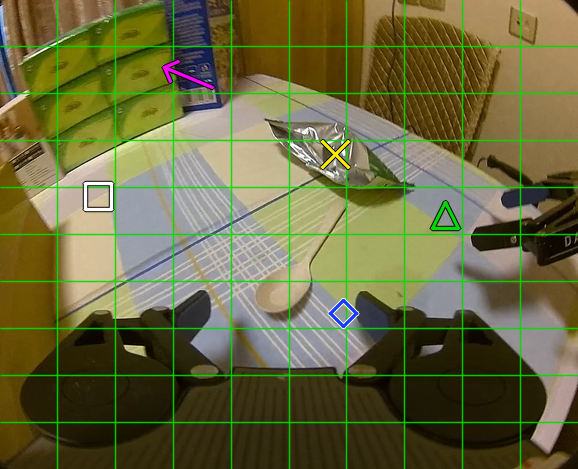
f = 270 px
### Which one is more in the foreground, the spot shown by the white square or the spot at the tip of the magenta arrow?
The spot shown by the white square

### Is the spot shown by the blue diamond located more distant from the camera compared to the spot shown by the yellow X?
No

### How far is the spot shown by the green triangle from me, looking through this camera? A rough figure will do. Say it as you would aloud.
Twenty-six centimetres

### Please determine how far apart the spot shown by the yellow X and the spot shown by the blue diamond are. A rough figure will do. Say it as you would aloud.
Seventeen centimetres

